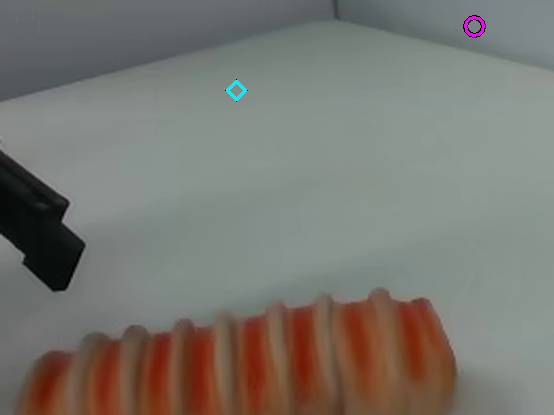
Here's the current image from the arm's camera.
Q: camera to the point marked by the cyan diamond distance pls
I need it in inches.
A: Depth: 35.3 inches.
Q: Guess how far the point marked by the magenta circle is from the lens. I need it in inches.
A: That's 35.0 inches.
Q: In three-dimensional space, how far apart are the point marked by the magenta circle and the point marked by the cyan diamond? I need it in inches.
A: ~6.7 inches
